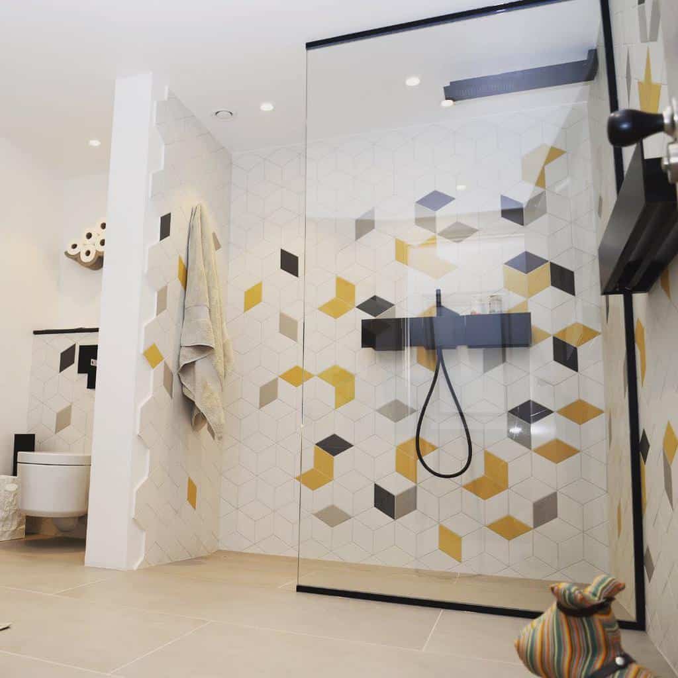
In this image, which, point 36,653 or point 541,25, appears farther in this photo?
point 541,25

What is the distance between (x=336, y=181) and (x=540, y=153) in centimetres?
76

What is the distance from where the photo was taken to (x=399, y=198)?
2.26 m

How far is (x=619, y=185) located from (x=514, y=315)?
1.74 feet

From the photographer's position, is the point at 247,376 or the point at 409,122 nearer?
the point at 409,122

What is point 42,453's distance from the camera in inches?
118

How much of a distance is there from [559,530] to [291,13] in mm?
2151

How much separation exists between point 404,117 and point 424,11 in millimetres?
479

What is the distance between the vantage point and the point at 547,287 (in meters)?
2.06

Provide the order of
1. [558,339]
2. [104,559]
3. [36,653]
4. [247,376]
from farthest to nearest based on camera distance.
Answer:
[247,376] → [104,559] → [558,339] → [36,653]

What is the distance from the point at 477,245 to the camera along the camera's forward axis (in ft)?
7.00

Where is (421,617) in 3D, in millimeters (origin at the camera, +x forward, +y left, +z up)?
(1980, -270, -911)

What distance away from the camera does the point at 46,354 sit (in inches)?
144

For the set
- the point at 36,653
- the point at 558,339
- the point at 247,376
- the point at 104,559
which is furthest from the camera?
the point at 247,376

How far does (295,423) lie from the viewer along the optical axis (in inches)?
125

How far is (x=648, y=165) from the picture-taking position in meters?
1.10

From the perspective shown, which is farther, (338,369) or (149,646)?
(338,369)

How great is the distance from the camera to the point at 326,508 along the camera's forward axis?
7.34 feet

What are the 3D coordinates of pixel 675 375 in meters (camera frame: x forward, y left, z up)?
(1.48, -0.82, -0.09)

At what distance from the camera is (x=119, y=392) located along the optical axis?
264 centimetres

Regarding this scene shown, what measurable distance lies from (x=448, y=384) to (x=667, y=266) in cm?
83

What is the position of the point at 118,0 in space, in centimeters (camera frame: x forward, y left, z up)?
(235, 86, 131)

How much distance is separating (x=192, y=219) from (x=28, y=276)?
1.32 metres
